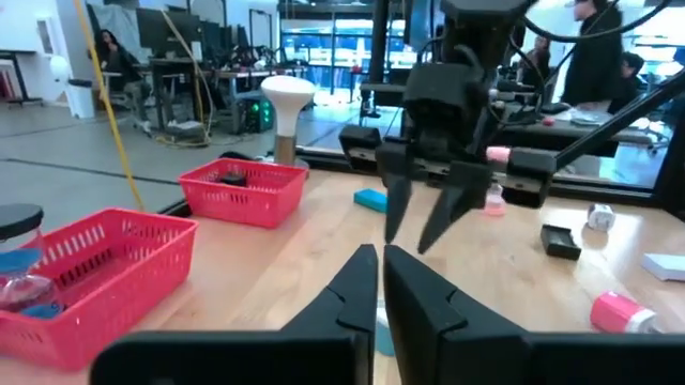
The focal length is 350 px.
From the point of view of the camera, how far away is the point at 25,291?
249 mm

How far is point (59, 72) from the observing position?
4.80 meters

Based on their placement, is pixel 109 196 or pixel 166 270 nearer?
pixel 166 270

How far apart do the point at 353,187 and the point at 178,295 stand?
0.36m

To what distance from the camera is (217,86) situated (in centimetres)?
412.7

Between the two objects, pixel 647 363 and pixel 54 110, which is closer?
pixel 647 363

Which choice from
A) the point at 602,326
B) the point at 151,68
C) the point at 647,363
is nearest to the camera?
the point at 647,363

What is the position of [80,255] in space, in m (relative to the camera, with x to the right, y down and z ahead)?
(-0.251, 0.056, 0.326)

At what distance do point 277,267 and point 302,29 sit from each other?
422.0 centimetres

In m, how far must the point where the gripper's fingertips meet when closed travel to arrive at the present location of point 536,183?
0.21

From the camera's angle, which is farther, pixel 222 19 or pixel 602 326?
pixel 222 19

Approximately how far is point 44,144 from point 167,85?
1451 millimetres

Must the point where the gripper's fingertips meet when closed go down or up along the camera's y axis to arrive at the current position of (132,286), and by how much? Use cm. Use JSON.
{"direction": "down", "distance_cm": 5.0}

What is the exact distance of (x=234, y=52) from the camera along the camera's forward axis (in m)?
4.04

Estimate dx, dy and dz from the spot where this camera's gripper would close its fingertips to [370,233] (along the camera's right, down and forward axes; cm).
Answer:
(2.4, 3.0, 34.8)

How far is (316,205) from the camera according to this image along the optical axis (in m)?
0.53

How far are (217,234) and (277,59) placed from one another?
13.767 feet

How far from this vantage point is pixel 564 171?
2.250 ft

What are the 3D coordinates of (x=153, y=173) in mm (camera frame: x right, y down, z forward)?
(-1719, -202, 3094)

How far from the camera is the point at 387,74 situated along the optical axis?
111.3 centimetres

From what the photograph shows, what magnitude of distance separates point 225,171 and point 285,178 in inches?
3.89

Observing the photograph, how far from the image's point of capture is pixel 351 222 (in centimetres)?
48.2

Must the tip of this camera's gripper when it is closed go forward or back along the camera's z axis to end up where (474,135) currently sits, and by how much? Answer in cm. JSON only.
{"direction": "forward", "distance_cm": 18.1}

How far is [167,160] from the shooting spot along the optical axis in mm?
3437

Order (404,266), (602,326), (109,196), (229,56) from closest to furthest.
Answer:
(404,266) < (602,326) < (109,196) < (229,56)

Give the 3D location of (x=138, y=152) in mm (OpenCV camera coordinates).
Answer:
(-2190, -465, 3652)

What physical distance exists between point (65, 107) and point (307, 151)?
6294 millimetres
